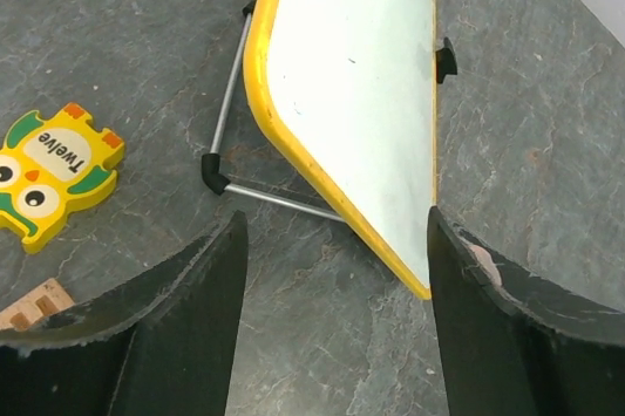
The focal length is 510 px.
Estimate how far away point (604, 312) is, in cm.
7.8
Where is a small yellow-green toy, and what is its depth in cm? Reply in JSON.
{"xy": [36, 181], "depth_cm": 24.3}
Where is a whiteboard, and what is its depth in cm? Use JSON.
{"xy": [340, 46], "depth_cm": 20.9}
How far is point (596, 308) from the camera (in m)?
0.080
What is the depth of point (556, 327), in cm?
6.7
